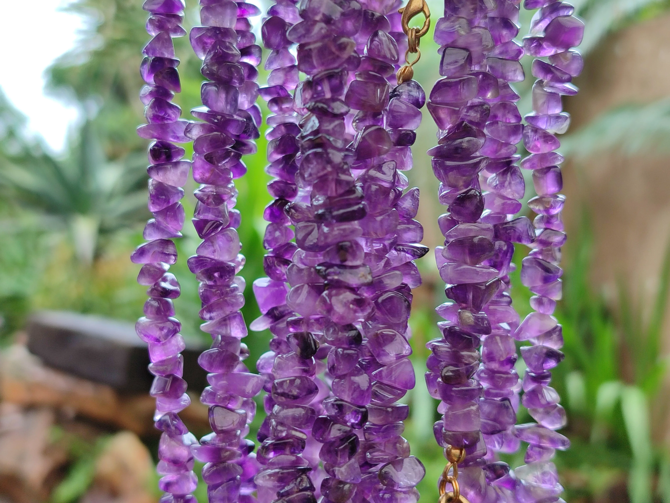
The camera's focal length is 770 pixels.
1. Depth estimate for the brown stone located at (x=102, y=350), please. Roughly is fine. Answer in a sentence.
The brown stone located at (x=102, y=350) appears at a camera distance of 73 centimetres.
